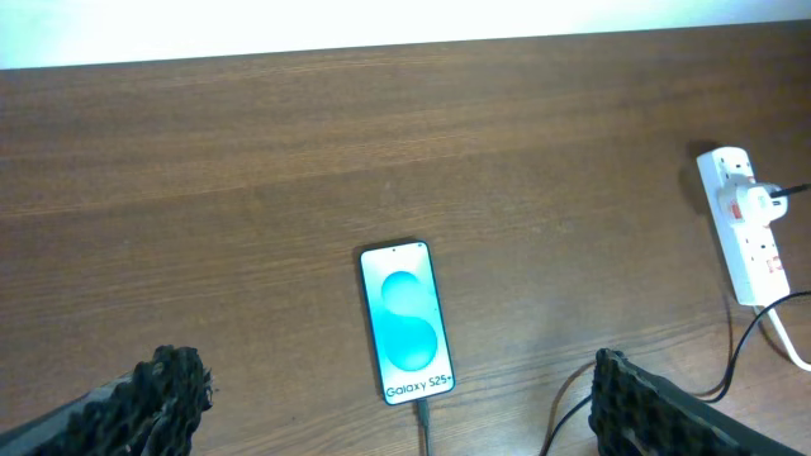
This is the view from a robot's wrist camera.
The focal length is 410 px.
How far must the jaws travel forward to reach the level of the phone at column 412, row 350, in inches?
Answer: 9.9
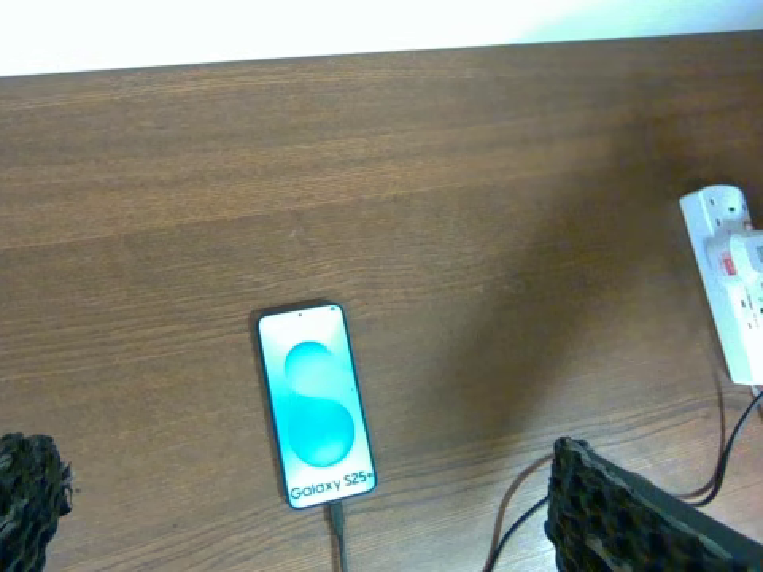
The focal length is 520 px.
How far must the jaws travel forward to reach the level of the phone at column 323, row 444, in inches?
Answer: 9.9
